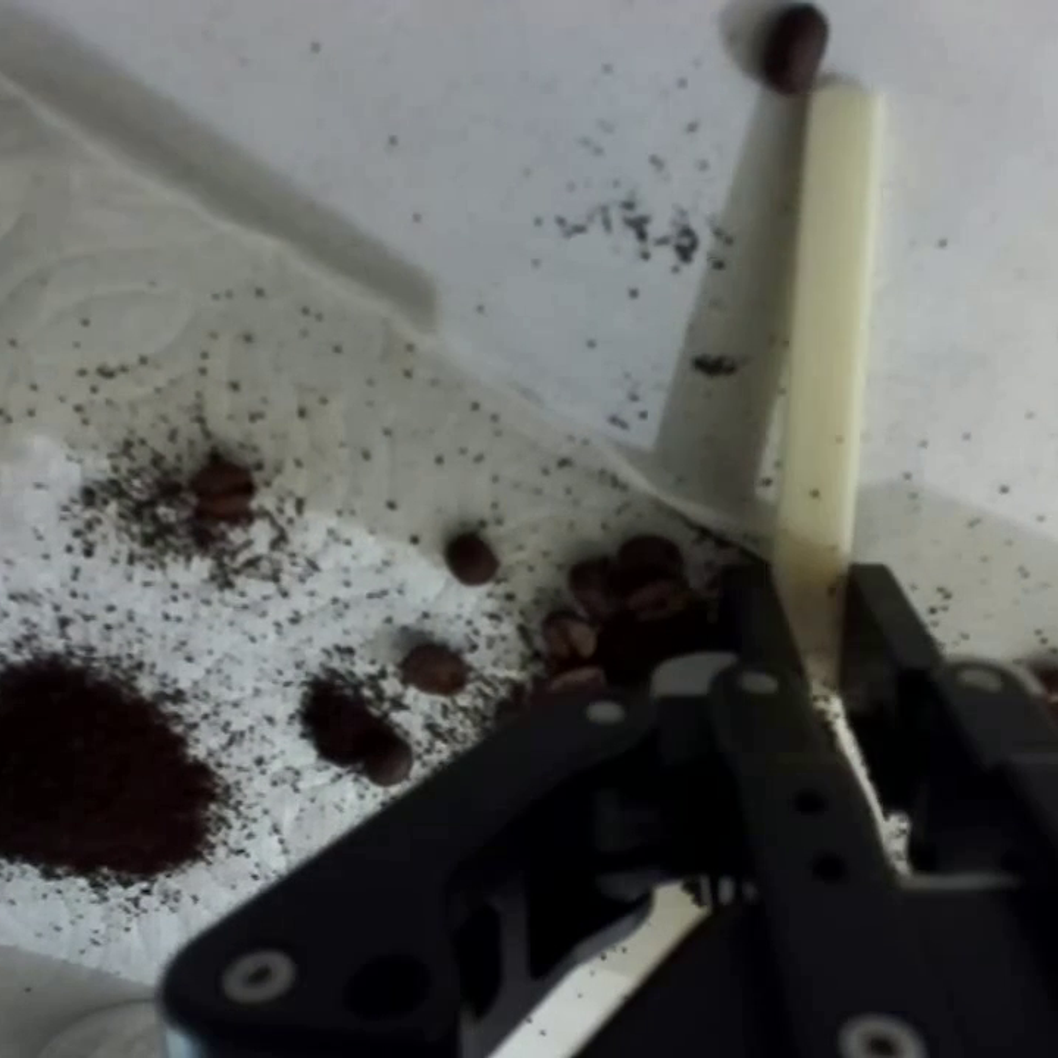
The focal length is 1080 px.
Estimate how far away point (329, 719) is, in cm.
18.4
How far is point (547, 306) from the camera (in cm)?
15.7
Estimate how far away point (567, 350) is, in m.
0.160
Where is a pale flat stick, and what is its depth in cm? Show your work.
Position in the image: (830, 324)
Edge pixels: (783, 384), (865, 390)
Size in the image = sqrt((865 - 783)^2 + (390 - 384)^2) = 82 px
Actual size ≈ 1.2 cm
Depth = focal length * actual size / size in the image = 1080 * 1.2 / 82 = 15.8 cm
